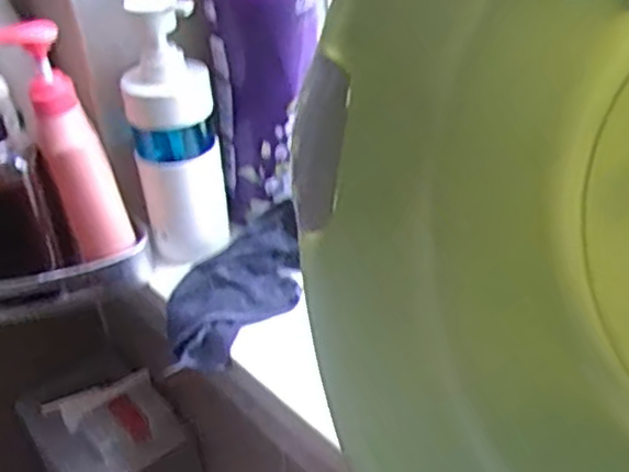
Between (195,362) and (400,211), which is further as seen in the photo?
(195,362)

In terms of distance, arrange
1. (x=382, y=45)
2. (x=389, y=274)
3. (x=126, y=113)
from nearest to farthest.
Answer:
(x=382, y=45) → (x=389, y=274) → (x=126, y=113)

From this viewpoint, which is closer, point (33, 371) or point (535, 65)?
point (535, 65)

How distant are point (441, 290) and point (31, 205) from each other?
340 mm

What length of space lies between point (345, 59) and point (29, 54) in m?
0.290

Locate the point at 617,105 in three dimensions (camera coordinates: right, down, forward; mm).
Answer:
(201, -86, 495)

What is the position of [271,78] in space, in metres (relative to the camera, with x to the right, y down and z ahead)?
(-0.038, -0.140, 0.669)

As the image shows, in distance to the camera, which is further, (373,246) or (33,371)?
(33,371)

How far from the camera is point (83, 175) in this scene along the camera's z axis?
0.653 meters

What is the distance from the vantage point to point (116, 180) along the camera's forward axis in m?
0.684

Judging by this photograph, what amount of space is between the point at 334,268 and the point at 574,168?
0.187 m

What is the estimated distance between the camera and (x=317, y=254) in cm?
53.0

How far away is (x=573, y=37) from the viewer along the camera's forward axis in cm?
46.3

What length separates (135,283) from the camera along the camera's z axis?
2.237ft

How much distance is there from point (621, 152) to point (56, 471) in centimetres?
66.2

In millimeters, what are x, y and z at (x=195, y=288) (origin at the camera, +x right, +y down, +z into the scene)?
(-103, 45, 662)

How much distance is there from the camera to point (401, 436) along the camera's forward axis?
0.681m

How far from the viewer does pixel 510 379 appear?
0.663 m

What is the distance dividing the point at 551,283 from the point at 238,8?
34.2 centimetres

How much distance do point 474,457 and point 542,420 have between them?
7.1 centimetres

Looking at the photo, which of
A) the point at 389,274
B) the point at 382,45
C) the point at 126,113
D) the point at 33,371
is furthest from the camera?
the point at 33,371

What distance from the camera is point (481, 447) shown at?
2.270 ft

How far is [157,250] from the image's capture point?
701 millimetres
